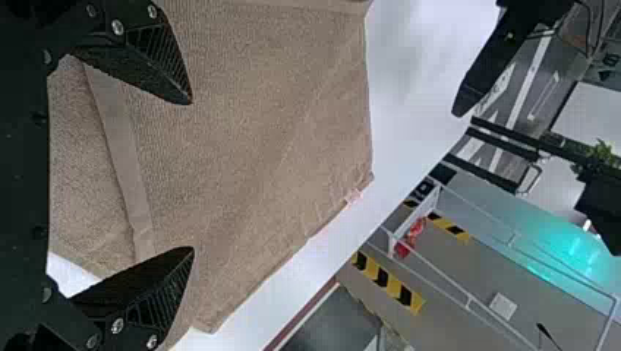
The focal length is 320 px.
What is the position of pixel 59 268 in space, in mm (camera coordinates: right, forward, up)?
(-186, 229, -69)

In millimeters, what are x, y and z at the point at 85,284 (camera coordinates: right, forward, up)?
(-183, 250, -88)

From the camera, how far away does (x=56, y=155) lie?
0.632 ft

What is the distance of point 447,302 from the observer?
79.59 inches

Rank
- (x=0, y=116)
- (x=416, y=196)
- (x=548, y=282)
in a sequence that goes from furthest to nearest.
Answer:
(x=416, y=196) > (x=548, y=282) > (x=0, y=116)

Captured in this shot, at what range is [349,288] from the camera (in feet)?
9.33

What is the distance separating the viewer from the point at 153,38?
0.464 feet

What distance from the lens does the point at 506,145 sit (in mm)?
2169

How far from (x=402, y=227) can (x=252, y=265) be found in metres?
1.75

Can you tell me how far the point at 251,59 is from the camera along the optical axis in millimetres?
259

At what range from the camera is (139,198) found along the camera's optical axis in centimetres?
23.9

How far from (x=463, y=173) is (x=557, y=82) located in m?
3.07

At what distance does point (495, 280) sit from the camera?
2087 mm

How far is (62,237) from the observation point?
21.7cm

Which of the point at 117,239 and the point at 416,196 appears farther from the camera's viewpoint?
the point at 416,196

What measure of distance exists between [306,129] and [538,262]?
2386 millimetres

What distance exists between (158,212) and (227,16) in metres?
0.16

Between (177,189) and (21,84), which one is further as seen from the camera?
(177,189)

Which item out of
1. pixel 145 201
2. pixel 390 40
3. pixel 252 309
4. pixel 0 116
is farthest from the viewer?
pixel 252 309

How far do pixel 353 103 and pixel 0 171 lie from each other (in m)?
0.34

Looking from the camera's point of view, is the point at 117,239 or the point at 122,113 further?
the point at 117,239

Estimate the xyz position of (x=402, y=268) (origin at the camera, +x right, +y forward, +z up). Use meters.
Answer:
(0.602, 2.203, -0.655)

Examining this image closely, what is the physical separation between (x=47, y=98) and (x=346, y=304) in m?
3.77
